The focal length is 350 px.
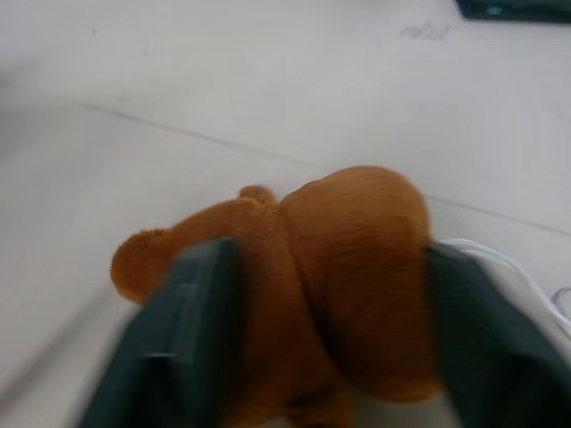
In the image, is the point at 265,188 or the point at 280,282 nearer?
the point at 280,282

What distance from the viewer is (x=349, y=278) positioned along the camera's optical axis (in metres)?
0.089

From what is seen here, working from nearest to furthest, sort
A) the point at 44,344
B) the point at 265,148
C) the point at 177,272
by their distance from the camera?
the point at 177,272, the point at 44,344, the point at 265,148

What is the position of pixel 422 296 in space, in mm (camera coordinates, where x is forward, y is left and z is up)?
(87, -34, -20)

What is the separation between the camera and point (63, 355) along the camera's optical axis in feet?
0.352

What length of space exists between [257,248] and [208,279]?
2.5cm

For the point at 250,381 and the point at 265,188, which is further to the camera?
the point at 265,188

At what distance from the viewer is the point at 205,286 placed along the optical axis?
7.0cm

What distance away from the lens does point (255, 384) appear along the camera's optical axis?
8.5 cm

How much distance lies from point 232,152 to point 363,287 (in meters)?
0.103

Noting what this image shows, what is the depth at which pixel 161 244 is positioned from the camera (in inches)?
4.24

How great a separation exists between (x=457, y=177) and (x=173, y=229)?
4.70 inches

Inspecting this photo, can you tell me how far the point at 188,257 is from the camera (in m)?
0.083

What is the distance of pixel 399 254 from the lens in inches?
3.51

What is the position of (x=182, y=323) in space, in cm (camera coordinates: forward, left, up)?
(6.2, 1.8, -1.9)

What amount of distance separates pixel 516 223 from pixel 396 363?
0.086 meters

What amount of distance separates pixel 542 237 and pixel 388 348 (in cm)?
8.8

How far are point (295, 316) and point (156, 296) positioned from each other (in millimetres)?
35

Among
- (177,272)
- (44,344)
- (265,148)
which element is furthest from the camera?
(265,148)

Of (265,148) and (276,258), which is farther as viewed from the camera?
(265,148)

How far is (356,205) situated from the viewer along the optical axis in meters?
0.097

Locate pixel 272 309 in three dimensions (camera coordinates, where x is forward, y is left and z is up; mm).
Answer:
(89, 3, -24)

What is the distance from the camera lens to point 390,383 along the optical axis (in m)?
0.087
